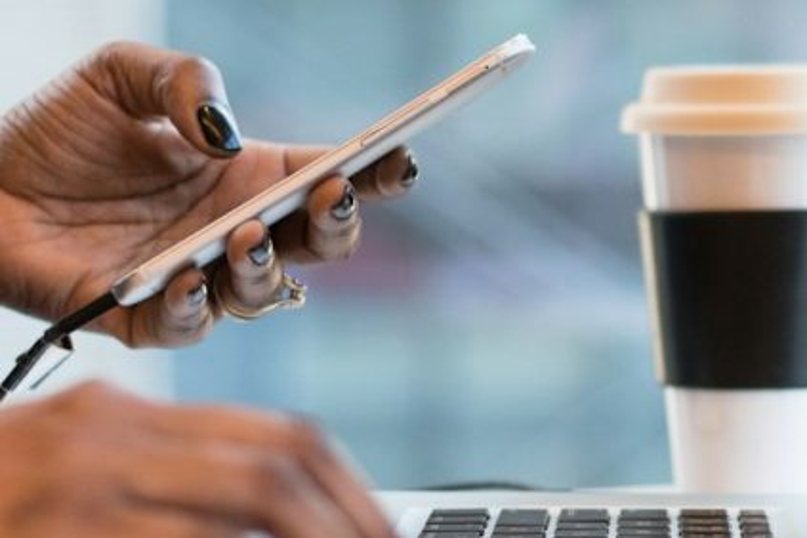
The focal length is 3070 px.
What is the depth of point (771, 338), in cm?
104.2
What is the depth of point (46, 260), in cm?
105.8
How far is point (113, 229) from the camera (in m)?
1.096
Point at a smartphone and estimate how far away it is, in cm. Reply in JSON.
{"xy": [325, 168], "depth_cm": 91.5}
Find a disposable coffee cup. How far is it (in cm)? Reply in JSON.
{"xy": [762, 268], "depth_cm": 104.1}
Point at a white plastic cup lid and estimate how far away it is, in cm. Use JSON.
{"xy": [762, 100], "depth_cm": 103.8}
